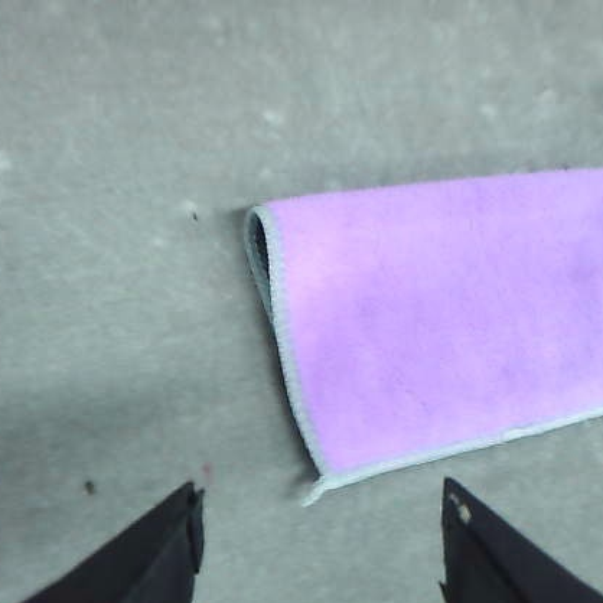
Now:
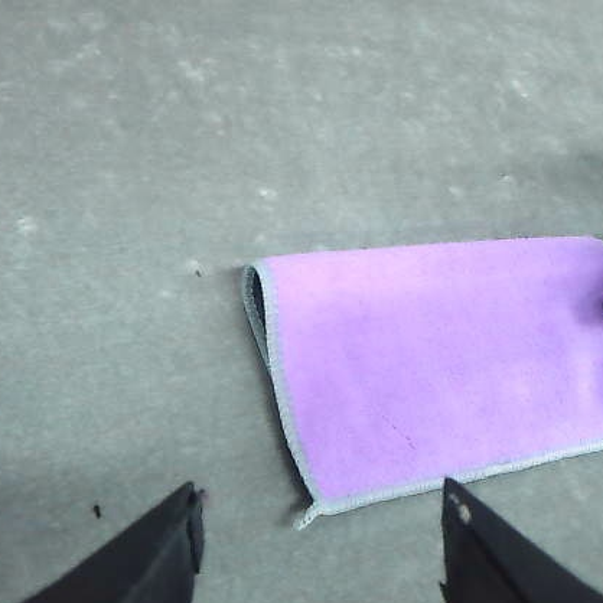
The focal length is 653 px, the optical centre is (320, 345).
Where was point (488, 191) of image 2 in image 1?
[525, 110]
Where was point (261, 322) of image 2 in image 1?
[266, 275]
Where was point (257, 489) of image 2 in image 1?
[260, 461]
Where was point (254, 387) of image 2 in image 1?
[258, 347]
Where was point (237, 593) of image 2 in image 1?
[239, 571]
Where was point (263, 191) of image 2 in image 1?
[268, 114]
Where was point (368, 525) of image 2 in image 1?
[378, 496]
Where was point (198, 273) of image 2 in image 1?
[195, 216]
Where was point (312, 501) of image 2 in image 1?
[318, 475]
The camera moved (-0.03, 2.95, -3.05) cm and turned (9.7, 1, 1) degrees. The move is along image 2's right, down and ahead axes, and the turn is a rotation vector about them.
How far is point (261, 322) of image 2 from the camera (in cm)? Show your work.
In image 1: (266, 275)
Lens distortion: small
With the camera's turn undone = (266, 275) rotated by (-9.7, -1, -1) degrees = (254, 387)
Shift in y = 387 - 322 = 65 px
Pixels from centre = 387 - 345 = 42 px
Depth = (focal length · move down - pixels from centre · move ahead) / shift = (653 · 2.95 - 42 · (-3.05)) / 65 = (1926.35 - (-128.1)) / 65 = 2054.45 / 65 = 31.6 cm
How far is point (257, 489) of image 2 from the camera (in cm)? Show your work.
In image 1: (260, 461)
Lens distortion: small
With the camera's turn undone = (260, 461) rotated by (-9.7, -1, -1) degrees = (249, 581)
Shift in y = 581 - 489 = 92 px
Pixels from centre = 581 - 345 = 236 px
Depth = (focal length · move down - pixels from centre · move ahead) / shift = (653 · 2.95 - 236 · (-3.05)) / 92 = (1926.35 - (-719.8)) / 92 = 2646.15 / 92 = 28.8 cm
